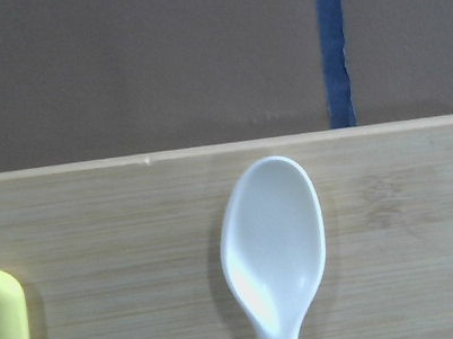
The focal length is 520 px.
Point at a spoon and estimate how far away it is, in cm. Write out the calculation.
Location: (273, 231)
Opposite edges: (224, 273), (322, 273)
Size in pixels = 322 − 224 = 98 px
Actual size ≈ 3.1 cm
Depth = focal length × actual size ÷ size in pixels = 520 × 3.1 ÷ 98 = 16.4 cm
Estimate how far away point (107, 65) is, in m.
0.186
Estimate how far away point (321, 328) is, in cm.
17.5
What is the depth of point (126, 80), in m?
0.187
